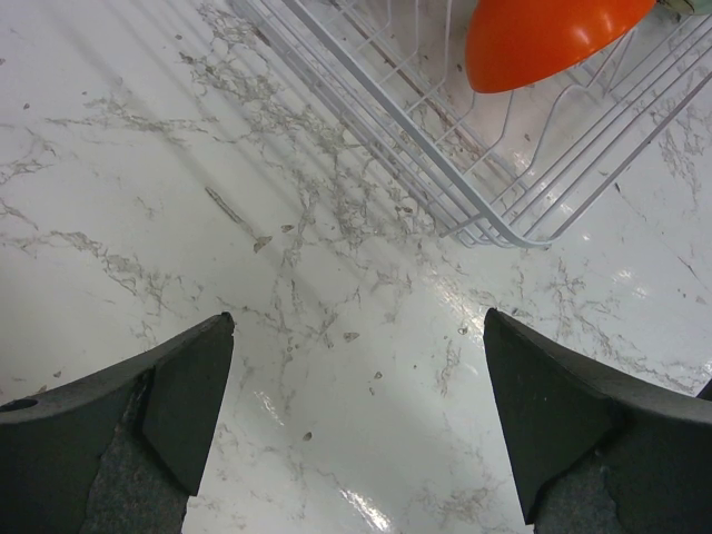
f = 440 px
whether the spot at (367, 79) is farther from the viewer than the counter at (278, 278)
No.
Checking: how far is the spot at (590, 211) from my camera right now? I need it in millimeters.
345 mm.
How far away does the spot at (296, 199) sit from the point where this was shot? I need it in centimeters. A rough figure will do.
32 cm.
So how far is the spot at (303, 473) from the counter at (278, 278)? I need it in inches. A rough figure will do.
5 in.
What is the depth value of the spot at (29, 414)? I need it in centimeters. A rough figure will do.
7 cm.
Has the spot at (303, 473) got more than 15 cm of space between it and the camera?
Yes.
